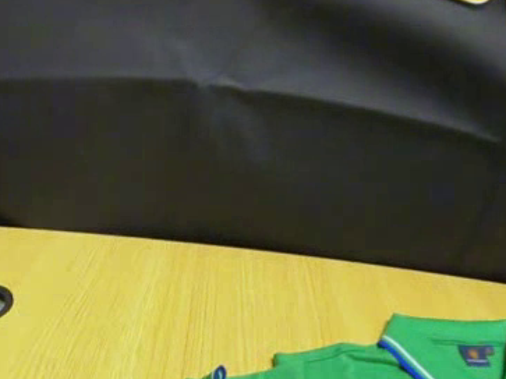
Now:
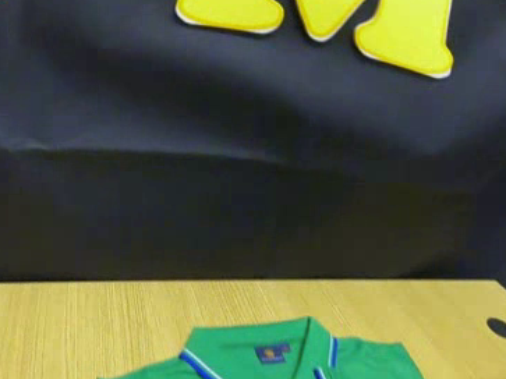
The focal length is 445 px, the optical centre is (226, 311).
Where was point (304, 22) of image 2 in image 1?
out of view
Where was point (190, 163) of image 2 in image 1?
[400, 129]
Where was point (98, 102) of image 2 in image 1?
[306, 47]
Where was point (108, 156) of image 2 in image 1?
[312, 108]
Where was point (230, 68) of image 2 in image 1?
[444, 33]
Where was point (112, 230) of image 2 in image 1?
[304, 194]
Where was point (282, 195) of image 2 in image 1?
[489, 180]
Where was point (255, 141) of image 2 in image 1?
[469, 115]
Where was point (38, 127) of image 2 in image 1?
[235, 66]
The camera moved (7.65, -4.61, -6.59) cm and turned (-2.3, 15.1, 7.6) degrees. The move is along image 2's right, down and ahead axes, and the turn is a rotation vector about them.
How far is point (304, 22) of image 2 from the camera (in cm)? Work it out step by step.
Match in image 1: out of view, so can't triangulate
Depth ≈ 37.6 cm
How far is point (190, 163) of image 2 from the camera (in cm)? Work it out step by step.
Match in image 1: (400, 129)
Lens distortion: too large to triangulate
Depth ≈ 45.5 cm
